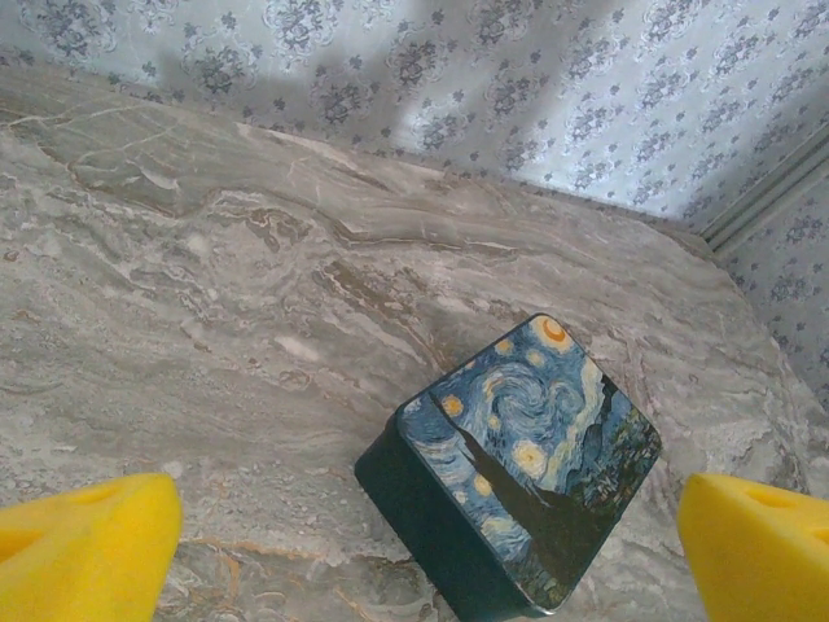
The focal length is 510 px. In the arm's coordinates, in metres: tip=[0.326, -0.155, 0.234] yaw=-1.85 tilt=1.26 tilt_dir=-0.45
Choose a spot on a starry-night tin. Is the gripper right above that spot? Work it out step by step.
Starry-night tin: at (518, 454)
Spot straight below the gripper: below the picture
Error right in the picture ~ 0.131 m
Error up in the picture ~ 0.103 m
Picture right, in the arm's axes = (cos(yaw), sin(yaw)) = (cos(-1.85), sin(-1.85)) = (-0.276, -0.961)
Picture up, in the arm's axes = (-sin(yaw), cos(yaw)) = (0.961, -0.276)
Move = error right * picture right + error up * picture up = 0.131 * (-0.276, -0.961) + 0.103 * (0.961, -0.276) = (0.063, -0.154) m
New position = tip + move = (0.326, -0.155) + (0.063, -0.154) = (0.389, -0.309) m
Length of the move = sqrt(0.063**2 + (-0.154)**2) = 0.166 m
Lined up (within 0.02 m)? 0.166 >= 0.02, so no
